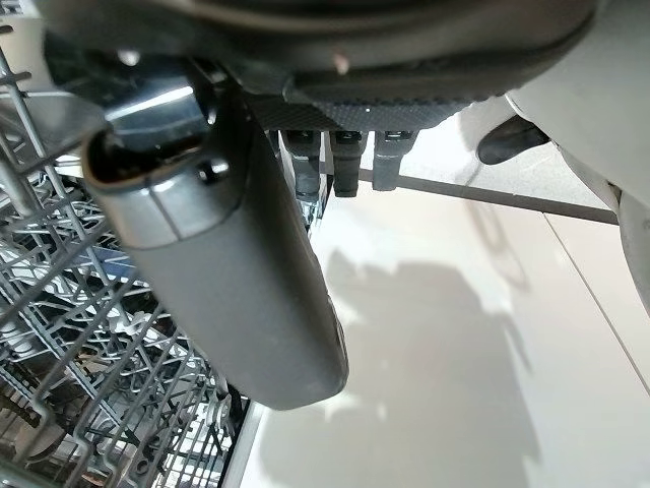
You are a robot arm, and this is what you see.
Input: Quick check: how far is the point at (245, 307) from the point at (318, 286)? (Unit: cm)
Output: Roughly 2.0 centimeters.
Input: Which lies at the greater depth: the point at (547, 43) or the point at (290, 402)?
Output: The point at (290, 402).
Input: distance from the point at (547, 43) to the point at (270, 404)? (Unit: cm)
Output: Roughly 10.1 centimeters.
